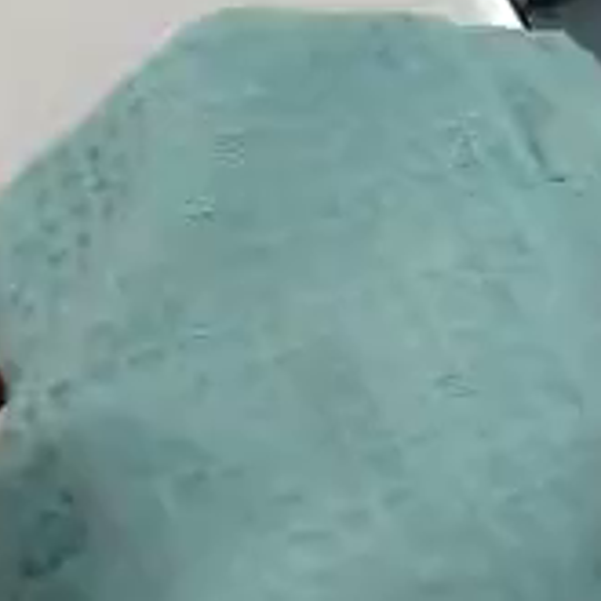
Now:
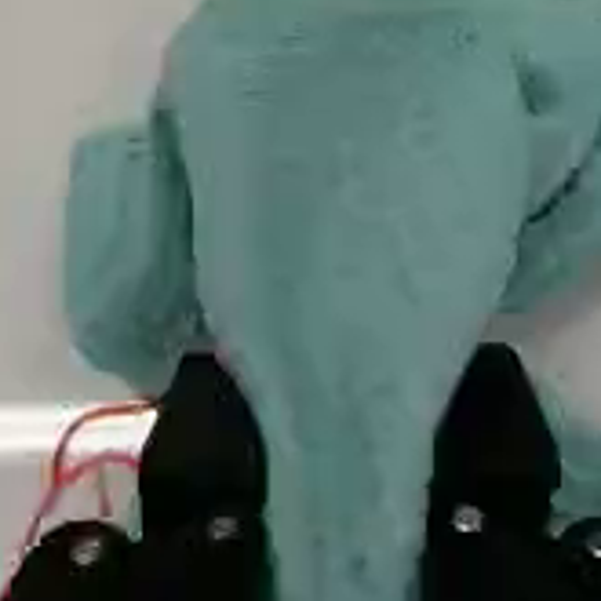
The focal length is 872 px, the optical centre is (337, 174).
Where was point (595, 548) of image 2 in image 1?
on the gripper
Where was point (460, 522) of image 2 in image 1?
on the gripper
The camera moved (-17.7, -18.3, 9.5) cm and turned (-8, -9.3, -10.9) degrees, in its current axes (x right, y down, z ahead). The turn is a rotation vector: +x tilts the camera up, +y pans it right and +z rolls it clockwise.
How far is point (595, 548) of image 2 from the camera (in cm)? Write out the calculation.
In image 1: it moves with the camera, so can't triangulate
Estimated depth: about 12.4 cm
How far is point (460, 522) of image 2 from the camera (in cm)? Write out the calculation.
In image 1: it moves with the camera, so can't triangulate
Estimated depth: about 12.6 cm
